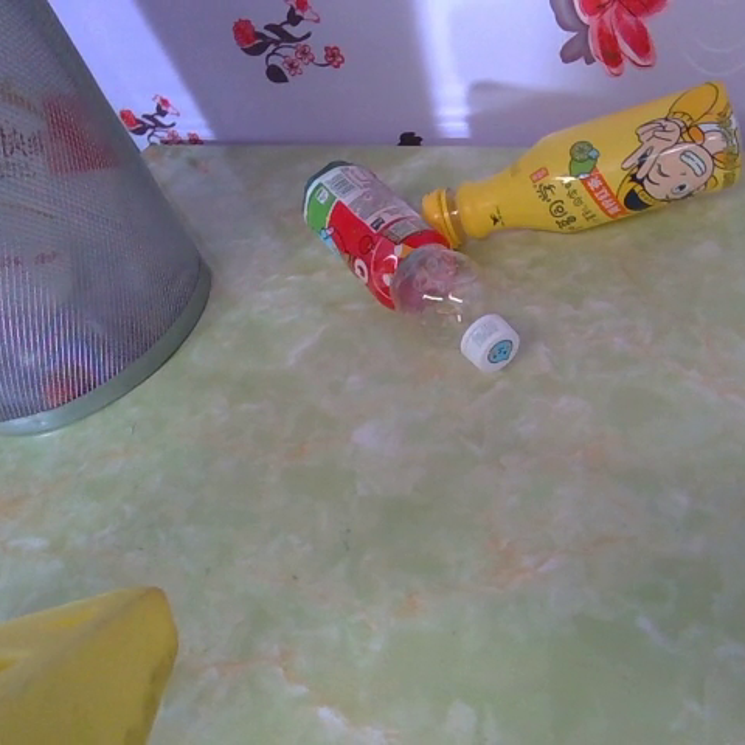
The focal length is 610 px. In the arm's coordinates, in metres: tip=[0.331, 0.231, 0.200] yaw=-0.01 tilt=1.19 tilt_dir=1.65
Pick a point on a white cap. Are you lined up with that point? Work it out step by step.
White cap: at (489, 345)
Spot straight below the gripper: below the picture
Error right in the picture ≈ -0.018 m
Error up in the picture ≈ 0.204 m
Picture right, in the arm's axes = (cos(yaw), sin(yaw)) = (cos(-0.01), sin(-0.01)) = (1.000, -0.010)
Picture up, in the arm's axes = (-sin(yaw), cos(yaw)) = (0.010, 1.000)
Move = error right × picture right + error up × picture up = -0.018 × (1.000, -0.010) + 0.204 × (0.010, 1.000) = (-0.016, 0.204) m
New position = tip + move = (0.331, 0.231) + (-0.016, 0.204) = (0.315, 0.435) m
Length of the move = √((-0.016)² + 0.204²) = 0.205 m
Lined up (within 0.02 m)? 0.205 ≥ 0.02, so no
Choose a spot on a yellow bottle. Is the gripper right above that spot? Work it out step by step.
Yellow bottle: at (640, 159)
Spot straight below the gripper: below the picture
Error right in the picture ≈ 0.087 m
Error up in the picture ≈ 0.314 m
Picture right, in the arm's axes = (cos(yaw), sin(yaw)) = (cos(-0.01), sin(-0.01)) = (1.000, -0.010)
Picture up, in the arm's axes = (-sin(yaw), cos(yaw)) = (0.010, 1.000)
Move = error right × picture right + error up × picture up = 0.087 × (1.000, -0.010) + 0.314 × (0.010, 1.000) = (0.090, 0.313) m
New position = tip + move = (0.331, 0.231) + (0.090, 0.313) = (0.421, 0.544) m
Length of the move = √(0.090² + 0.313²) = 0.326 m
Lined up (within 0.02 m)? 0.326 ≥ 0.02, so no
